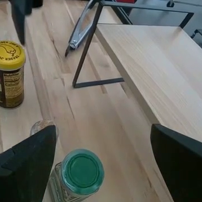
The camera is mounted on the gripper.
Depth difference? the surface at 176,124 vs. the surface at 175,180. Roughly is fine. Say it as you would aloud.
twelve centimetres
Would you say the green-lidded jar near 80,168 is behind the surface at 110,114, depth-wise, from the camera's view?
no
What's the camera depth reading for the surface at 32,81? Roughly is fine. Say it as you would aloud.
thirty-six centimetres
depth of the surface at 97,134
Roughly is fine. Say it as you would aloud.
thirty-four centimetres
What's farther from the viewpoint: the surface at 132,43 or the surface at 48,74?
the surface at 48,74
